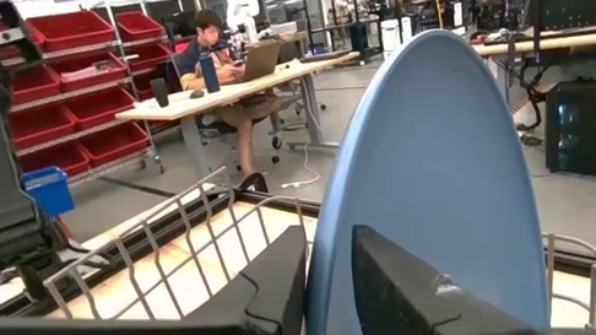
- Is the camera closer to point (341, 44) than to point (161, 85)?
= No
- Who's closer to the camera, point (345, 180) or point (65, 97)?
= point (345, 180)
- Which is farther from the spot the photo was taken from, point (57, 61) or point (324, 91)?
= point (324, 91)
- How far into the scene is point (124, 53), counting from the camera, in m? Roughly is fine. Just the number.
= 3.7
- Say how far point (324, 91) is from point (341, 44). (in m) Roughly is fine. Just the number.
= 0.7
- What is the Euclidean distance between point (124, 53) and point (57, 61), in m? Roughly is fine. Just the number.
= 0.7
